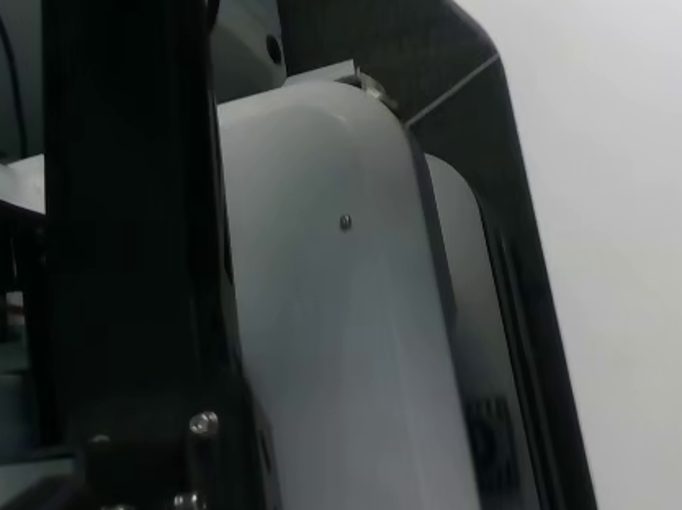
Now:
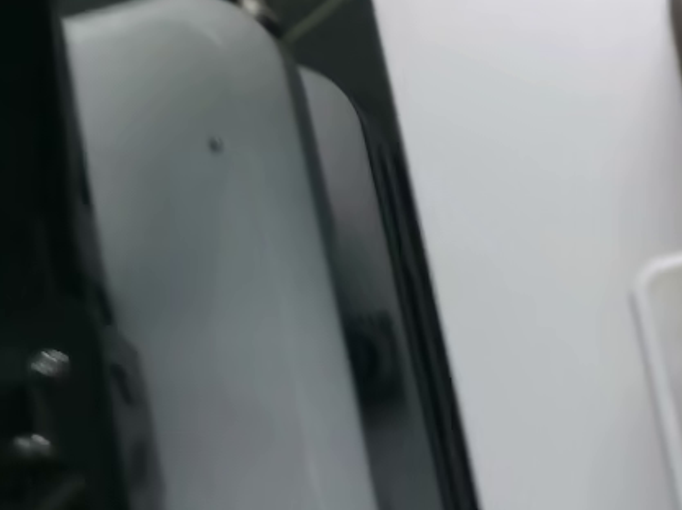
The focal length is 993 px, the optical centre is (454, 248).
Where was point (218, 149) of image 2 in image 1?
[347, 228]
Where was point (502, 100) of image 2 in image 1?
[634, 179]
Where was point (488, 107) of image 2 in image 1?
[619, 185]
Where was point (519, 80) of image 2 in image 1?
[650, 160]
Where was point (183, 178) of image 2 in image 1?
[314, 257]
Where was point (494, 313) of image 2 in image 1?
[626, 391]
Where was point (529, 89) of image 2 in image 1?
[660, 168]
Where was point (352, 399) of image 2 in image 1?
[472, 479]
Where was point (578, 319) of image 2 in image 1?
out of view
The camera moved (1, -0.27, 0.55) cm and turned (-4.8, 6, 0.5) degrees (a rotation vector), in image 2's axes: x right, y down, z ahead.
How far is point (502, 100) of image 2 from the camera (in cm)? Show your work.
Match in image 1: (634, 179)
Lens distortion: small
With the camera's turn undone = (634, 179) rotated by (4.8, -6, -0.5) degrees = (528, 95)
Disparity in x = 528 - 502 = 26 px
Pixels from centre = 528 - 454 = 74 px
Depth = (focal length * move right - pixels from centre * move ahead) / disparity = (993 * 1 - 74 * 0.55) / 26 = (993 - 40.7) / 26 = 952.3 / 26 = 36.6 cm
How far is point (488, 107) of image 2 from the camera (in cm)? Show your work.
Match in image 1: (619, 185)
Lens distortion: small
With the camera's turn undone = (619, 185) rotated by (4.8, -6, -0.5) degrees = (514, 101)
Disparity in x = 514 - 488 = 26 px
Pixels from centre = 514 - 454 = 60 px
Depth = (focal length * move right - pixels from centre * move ahead) / disparity = (993 * 1 - 60 * 0.55) / 26 = (993 - 33) / 26 = 960 / 26 = 36.9 cm
